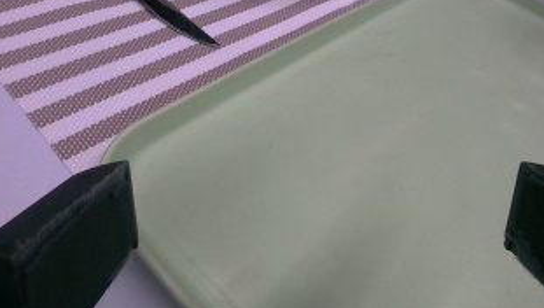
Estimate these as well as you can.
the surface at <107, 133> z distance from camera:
7.0 inches.
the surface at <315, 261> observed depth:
6.0 inches.
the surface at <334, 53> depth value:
9.5 inches.
